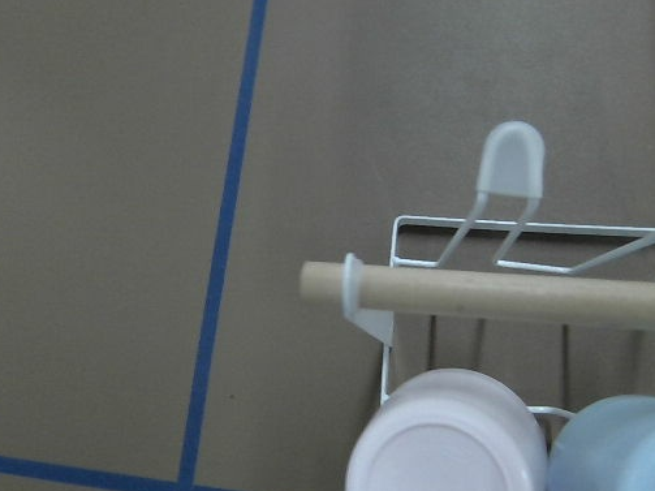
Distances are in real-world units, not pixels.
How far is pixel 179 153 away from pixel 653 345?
1.004ft

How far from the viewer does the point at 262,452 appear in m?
0.344

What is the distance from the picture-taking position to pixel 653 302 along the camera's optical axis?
160mm

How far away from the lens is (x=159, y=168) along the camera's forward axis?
0.398 m

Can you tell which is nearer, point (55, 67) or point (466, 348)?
point (466, 348)

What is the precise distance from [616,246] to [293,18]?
0.817 ft

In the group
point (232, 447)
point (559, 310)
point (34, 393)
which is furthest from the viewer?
point (34, 393)

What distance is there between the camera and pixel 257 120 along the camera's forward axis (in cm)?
39.3

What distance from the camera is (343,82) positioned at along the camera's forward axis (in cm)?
38.8

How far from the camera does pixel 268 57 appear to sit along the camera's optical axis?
0.402 meters

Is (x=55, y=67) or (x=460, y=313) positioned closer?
(x=460, y=313)

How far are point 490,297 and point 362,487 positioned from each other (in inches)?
2.79

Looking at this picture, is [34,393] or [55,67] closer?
[34,393]

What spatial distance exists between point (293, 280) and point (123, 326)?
0.111 m

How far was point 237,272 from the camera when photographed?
37.2cm

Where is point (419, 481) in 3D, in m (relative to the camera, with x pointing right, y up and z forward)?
(0.028, -0.071, 0.178)

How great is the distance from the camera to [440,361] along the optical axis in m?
0.334

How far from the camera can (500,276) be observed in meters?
0.171

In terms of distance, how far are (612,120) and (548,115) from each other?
3.7 cm

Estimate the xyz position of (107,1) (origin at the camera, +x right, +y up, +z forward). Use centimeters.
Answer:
(-15.3, 17.0, 43.5)

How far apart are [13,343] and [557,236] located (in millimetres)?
340

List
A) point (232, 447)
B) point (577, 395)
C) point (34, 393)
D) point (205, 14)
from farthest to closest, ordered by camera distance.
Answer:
point (205, 14) → point (34, 393) → point (232, 447) → point (577, 395)

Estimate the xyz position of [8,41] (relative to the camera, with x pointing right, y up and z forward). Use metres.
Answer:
(-0.226, 0.145, 0.444)
